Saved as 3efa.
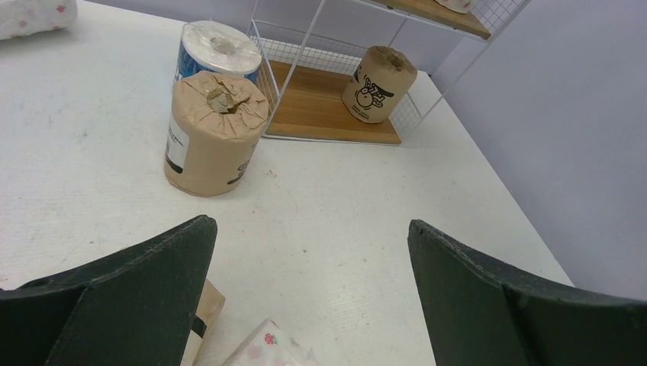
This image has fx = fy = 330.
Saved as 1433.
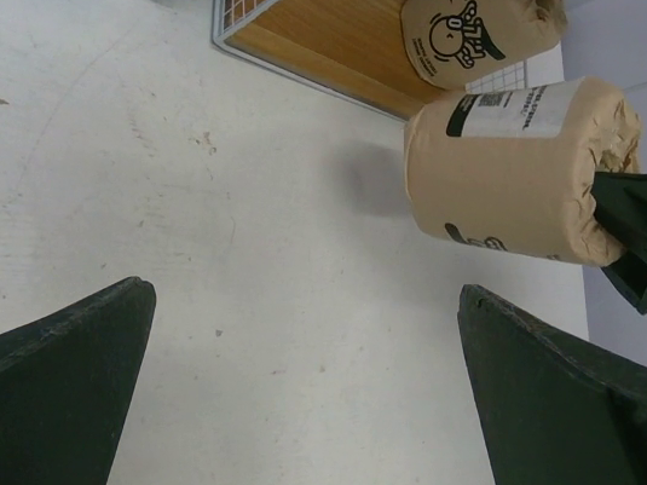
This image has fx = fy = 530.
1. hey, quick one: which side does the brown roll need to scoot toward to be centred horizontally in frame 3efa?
right
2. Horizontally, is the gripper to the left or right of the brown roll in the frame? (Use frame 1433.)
left
